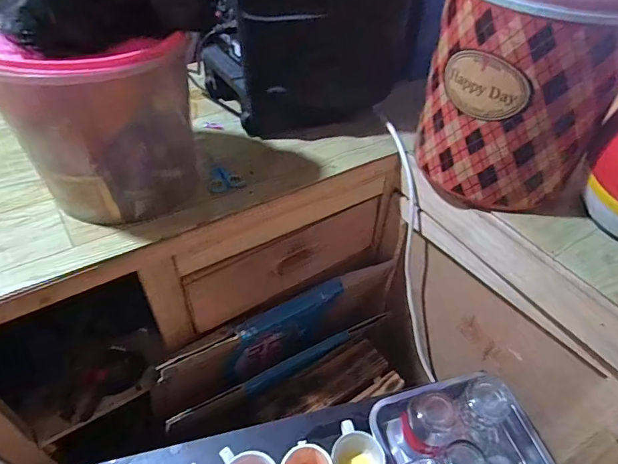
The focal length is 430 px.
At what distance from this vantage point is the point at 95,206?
2.001 feet

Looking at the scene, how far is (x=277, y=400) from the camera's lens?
849 millimetres

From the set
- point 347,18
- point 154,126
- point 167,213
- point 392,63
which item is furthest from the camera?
point 392,63

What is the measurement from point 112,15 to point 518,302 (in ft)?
2.299

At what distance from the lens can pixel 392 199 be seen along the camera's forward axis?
878 millimetres

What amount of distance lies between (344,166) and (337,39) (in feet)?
0.710

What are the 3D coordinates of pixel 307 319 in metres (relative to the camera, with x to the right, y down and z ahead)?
(0.000, 0.204, 0.972)

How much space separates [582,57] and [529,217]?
0.842ft

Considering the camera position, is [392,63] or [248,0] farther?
[392,63]

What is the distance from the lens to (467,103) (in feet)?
1.978

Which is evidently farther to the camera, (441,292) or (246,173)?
(441,292)

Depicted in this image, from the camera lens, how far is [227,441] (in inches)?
27.30

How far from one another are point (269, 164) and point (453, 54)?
0.338m

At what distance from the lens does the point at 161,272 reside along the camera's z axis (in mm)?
656

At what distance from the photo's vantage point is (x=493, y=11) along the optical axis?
1.717 ft

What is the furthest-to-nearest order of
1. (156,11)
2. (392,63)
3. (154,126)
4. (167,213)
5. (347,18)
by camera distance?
(392,63) → (347,18) → (167,213) → (154,126) → (156,11)

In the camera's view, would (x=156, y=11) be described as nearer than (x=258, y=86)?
Yes

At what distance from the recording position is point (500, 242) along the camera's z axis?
2.177 feet

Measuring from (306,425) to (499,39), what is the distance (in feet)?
2.162

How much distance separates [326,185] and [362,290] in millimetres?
329

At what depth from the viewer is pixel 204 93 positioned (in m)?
0.948

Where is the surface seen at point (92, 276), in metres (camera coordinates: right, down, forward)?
(-0.293, 0.062, 0.595)

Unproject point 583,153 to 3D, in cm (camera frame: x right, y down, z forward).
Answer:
(41.7, -11.7, 62.8)
